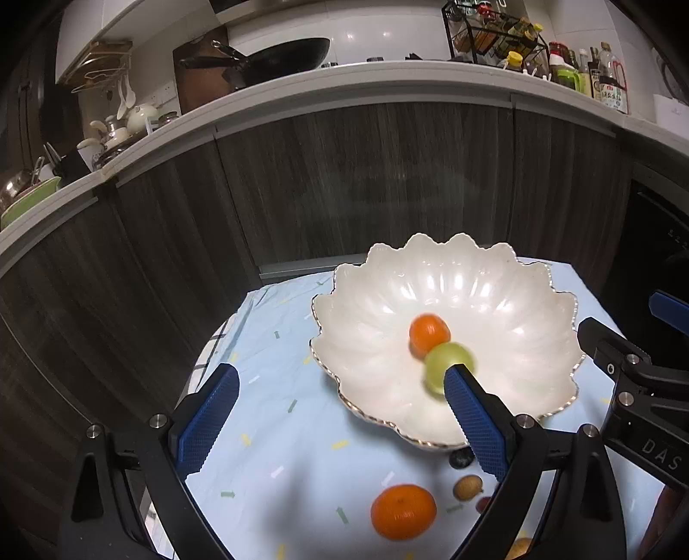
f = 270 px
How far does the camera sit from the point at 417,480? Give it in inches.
6.7
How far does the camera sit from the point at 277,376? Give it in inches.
11.0
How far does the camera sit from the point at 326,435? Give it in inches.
8.6
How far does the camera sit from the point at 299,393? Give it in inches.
10.1
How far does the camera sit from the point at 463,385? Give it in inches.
3.6
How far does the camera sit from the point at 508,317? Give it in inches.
11.1
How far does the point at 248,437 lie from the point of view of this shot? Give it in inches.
8.6
